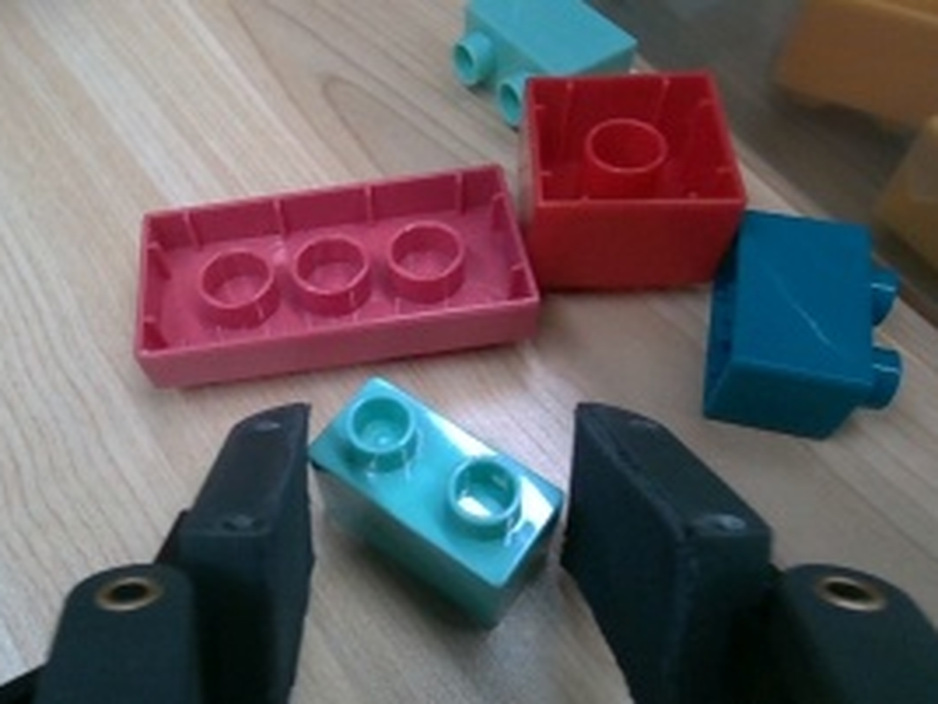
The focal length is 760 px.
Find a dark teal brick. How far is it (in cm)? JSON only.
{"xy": [782, 323], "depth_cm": 11.0}
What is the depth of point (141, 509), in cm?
12.1
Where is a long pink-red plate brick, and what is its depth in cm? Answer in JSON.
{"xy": [334, 278], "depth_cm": 13.1}
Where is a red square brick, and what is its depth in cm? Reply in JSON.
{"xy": [628, 180], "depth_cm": 12.1}
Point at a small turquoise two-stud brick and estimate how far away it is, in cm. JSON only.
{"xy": [439, 492], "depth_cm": 8.2}
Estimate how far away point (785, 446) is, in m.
0.12
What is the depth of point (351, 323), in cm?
11.8
